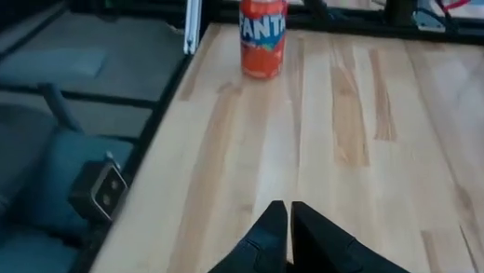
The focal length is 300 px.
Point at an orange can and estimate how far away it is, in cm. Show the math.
Pixel: (262, 32)
Edges: (240, 37), (284, 40)
Span in the image = √((284 − 240)² + (40 − 37)²) = 44 px
Actual span ≈ 6.2 cm
Distance from the camera = focal length × actual span ÷ span in the image = 300 × 6.2 ÷ 44 = 42.3 cm
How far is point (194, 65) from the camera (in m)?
0.496
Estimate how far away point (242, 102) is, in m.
0.440
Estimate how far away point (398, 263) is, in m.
0.291
